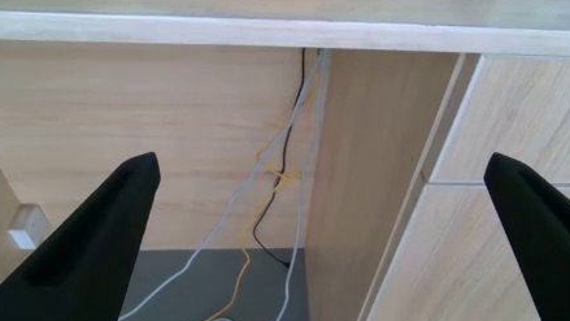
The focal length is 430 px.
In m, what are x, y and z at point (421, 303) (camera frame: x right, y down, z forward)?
(0.180, 0.190, 0.548)

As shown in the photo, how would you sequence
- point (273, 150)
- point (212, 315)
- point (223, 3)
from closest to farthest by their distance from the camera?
1. point (223, 3)
2. point (273, 150)
3. point (212, 315)

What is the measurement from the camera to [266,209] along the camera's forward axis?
3.750ft

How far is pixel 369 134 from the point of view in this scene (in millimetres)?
557

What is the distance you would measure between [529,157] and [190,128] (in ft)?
2.397

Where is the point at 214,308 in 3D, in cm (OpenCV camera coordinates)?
(-18.8, 40.0, 112.6)

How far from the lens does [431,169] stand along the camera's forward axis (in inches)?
14.43

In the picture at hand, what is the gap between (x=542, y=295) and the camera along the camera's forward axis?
99 millimetres

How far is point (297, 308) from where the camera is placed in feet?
3.726

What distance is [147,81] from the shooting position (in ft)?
2.857

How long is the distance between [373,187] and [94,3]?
373 mm

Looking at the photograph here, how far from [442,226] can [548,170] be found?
0.112m

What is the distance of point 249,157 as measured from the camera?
1018 mm

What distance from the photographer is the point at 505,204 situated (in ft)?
0.392

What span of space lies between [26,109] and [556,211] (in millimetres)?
1021

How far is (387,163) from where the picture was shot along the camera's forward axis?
0.478 metres

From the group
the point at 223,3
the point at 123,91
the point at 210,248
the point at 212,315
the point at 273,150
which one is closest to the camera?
the point at 223,3

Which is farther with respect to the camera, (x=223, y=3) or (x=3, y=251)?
(x=3, y=251)

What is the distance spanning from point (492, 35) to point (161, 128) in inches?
31.32

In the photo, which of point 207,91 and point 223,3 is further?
point 207,91

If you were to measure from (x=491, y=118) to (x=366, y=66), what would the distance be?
268 mm

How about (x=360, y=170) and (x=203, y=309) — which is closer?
(x=360, y=170)

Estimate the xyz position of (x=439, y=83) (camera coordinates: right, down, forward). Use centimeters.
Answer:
(12.4, -6.0, 34.1)
